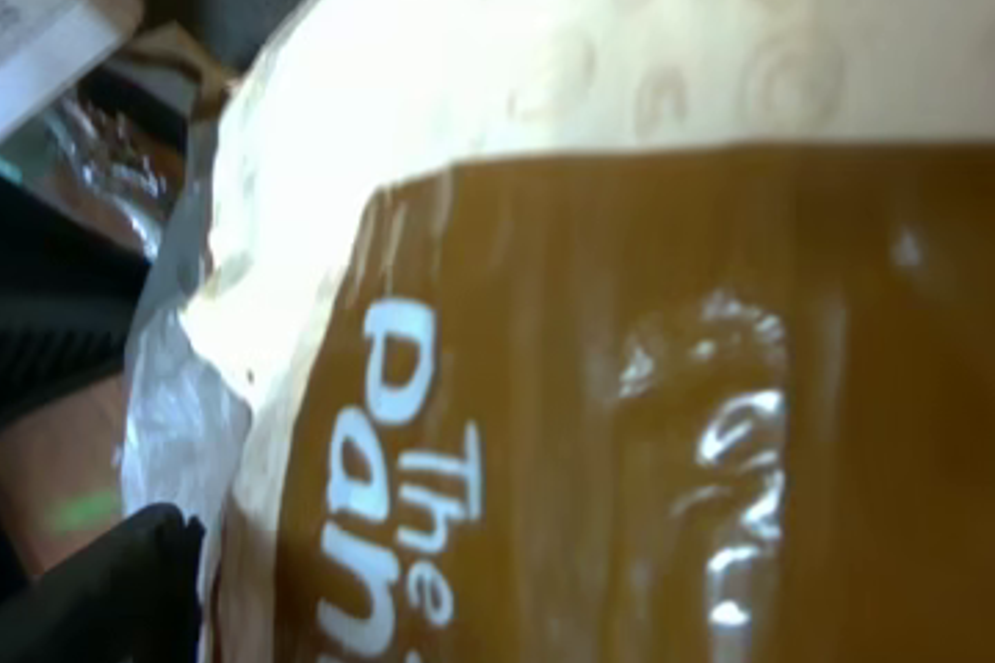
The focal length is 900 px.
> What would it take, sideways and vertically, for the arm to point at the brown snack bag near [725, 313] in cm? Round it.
Right 1 centimetre, up 4 centimetres
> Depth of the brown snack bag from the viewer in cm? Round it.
7 centimetres
